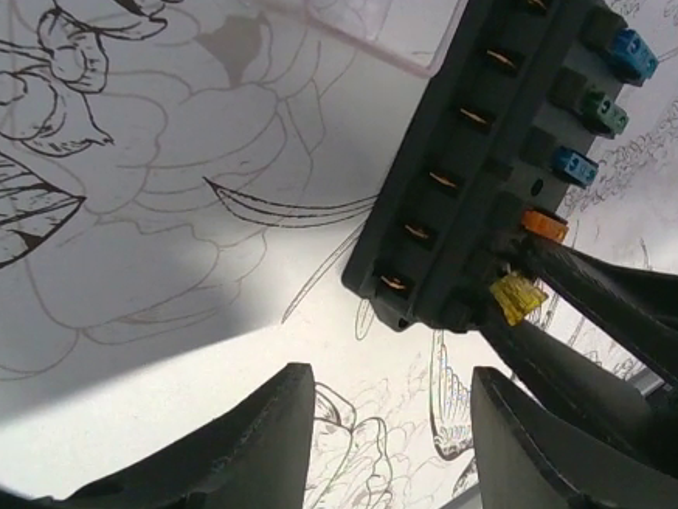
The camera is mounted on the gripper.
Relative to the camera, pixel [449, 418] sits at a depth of 25.5 centimeters.
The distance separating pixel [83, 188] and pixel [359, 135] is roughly 6.4 centimeters.
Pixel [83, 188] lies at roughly 11.7 centimeters from the camera.
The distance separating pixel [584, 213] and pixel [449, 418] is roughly 10.3 centimeters.
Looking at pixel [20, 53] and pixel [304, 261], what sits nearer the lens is pixel [20, 53].
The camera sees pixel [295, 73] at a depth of 13.2 centimeters.
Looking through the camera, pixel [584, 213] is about 24.4 centimeters away.
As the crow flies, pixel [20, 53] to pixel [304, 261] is 7.8 centimeters.
